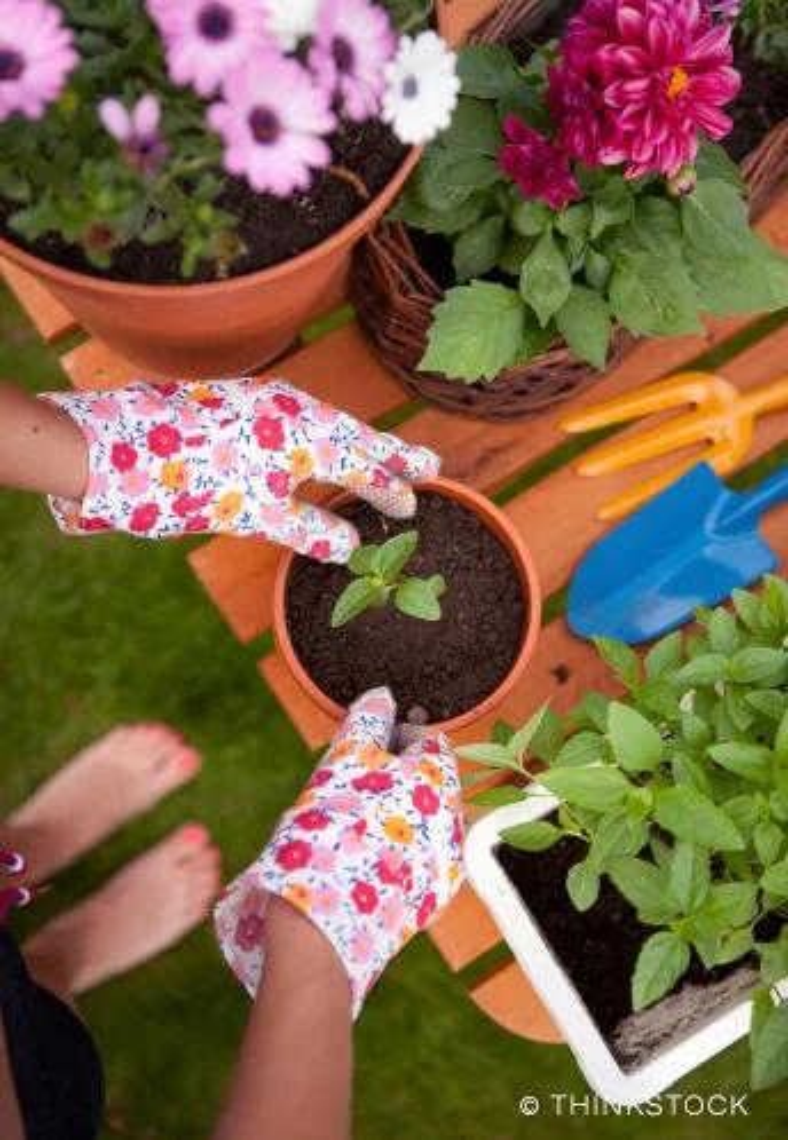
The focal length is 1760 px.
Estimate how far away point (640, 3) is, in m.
0.808
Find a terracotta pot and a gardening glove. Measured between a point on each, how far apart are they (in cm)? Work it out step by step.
Terracotta pot: at (516, 557), depth ~ 101.7 cm
Gardening glove: at (232, 465), depth ~ 92.6 cm
Gap in the image plane ~ 16.3 cm
Depth gap = 101.7 - 92.6 = 9.1 cm
Distance = sqrt(gap in the image plane**2 + depth gap**2) = sqrt(16.3**2 + 9.1**2) = 18.7 cm
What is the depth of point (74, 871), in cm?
123.0
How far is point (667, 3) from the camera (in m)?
0.806
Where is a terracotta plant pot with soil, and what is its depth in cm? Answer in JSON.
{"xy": [402, 642], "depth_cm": 101.5}
